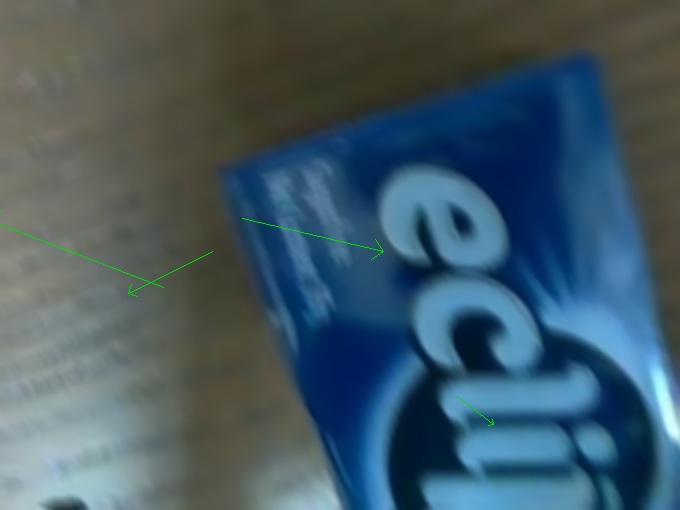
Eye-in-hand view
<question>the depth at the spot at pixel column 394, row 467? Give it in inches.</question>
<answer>roughly 3.7 inches</answer>
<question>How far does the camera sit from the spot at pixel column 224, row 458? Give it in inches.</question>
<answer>roughly 4.7 inches</answer>
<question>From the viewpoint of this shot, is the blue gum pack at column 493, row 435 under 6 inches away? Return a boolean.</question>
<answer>true</answer>
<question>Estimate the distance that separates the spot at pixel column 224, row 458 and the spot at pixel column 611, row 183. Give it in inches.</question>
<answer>roughly 2.3 inches</answer>
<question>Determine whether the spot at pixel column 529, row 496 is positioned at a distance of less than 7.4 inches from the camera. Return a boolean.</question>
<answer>true</answer>
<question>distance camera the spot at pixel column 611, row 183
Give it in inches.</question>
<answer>roughly 3.5 inches</answer>
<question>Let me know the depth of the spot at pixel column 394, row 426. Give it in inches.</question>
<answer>roughly 3.7 inches</answer>
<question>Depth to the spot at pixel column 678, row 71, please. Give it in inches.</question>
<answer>roughly 4.2 inches</answer>
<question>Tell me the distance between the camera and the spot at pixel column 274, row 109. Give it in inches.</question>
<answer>roughly 4.4 inches</answer>
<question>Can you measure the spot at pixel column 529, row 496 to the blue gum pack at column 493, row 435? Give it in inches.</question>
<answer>roughly 0.3 inches</answer>
